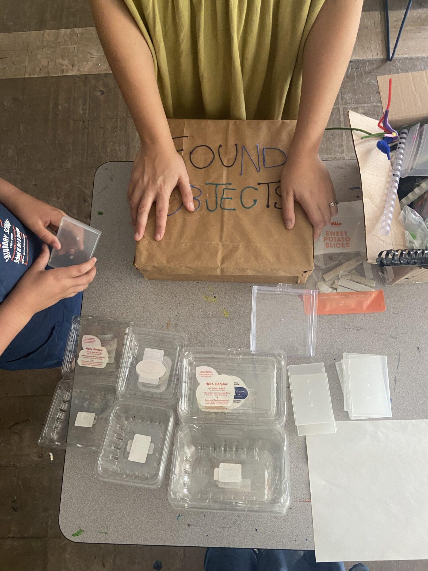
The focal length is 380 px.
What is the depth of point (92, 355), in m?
0.945
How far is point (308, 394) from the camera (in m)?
0.878
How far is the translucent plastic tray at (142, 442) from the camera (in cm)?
88.3
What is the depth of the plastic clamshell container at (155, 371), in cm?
91.6
